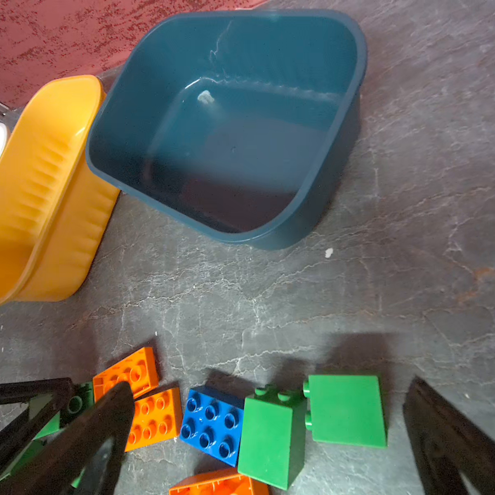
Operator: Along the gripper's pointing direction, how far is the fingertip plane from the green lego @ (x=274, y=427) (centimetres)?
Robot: 4.1 centimetres
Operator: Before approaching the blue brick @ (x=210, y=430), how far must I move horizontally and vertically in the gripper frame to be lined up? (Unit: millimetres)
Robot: Left by 36 millimetres, down by 112 millimetres
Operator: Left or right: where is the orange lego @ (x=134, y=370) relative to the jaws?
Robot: Left
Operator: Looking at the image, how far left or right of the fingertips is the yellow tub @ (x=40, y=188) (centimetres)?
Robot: Left by 30.2 centimetres
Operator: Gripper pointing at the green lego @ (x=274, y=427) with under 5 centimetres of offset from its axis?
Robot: No
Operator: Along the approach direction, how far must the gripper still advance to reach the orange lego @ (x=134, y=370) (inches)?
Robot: 4.2 inches
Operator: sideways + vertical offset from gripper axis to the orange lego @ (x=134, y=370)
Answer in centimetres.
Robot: Left by 11.1 centimetres, down by 11.5 centimetres
